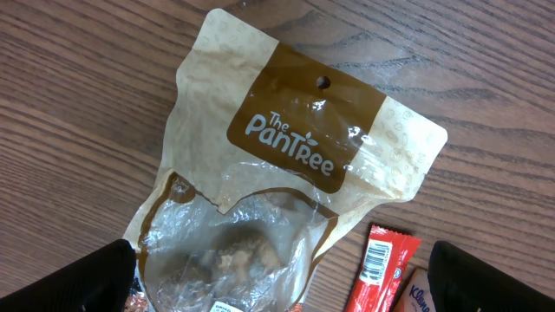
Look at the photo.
**What distance is the spot at 18,222 from the camera at? Reply in plain English.**
Measured from the camera, the spot at 18,222 is 20.8 centimetres away.

**how far away is the spot at 211,55 from the camera in this shot
Reply in plain English.**
The spot at 211,55 lies at roughly 16.2 centimetres from the camera.

**Work out how much farther the spot at 16,224 lies from the camera than the spot at 493,35 does. Reply in plain English.**
Along the optical axis, the spot at 16,224 lies beyond the spot at 493,35 by 5.2 centimetres.

**Which has the lower depth value, the spot at 100,188 or the spot at 349,124? Reply in plain English.**
Between the spot at 349,124 and the spot at 100,188, the nearer to the camera turns out to be the spot at 349,124.

**What distance separates the spot at 349,147 from the camera? Reply in plain English.**
Relative to the camera, the spot at 349,147 sits at a depth of 15.6 centimetres.

